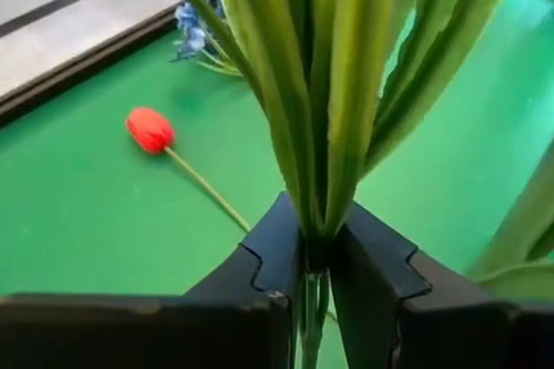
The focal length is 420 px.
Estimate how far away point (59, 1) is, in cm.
192.6
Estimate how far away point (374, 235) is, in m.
0.079
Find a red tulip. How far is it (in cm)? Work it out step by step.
Position in the image: (147, 124)
Opposite edges: (131, 111), (168, 147)
Size in pixels = √((168 − 131)² + (147 − 111)²) = 52 px
Physical size ≈ 4.8 cm
Distance from the camera = focal length × physical size ÷ size in pixels = 420 × 4.8 ÷ 52 = 38.8 cm
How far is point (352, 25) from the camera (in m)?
0.071
